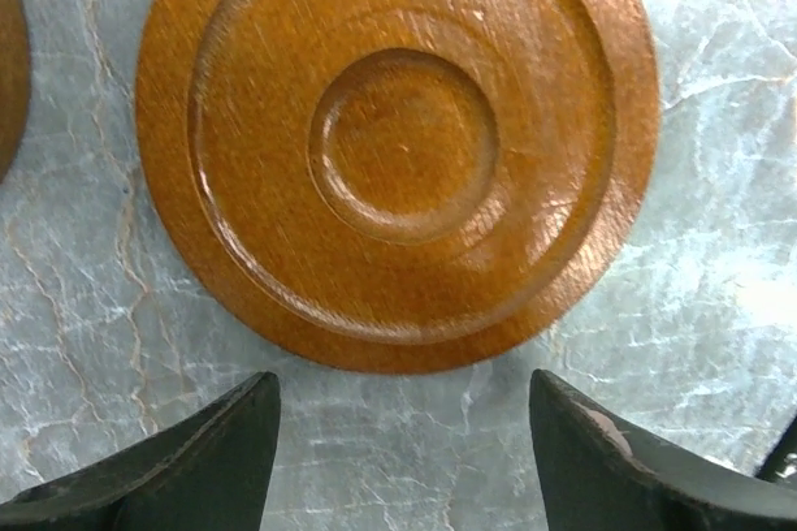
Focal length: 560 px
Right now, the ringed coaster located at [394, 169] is 56 millimeters from the gripper tips.
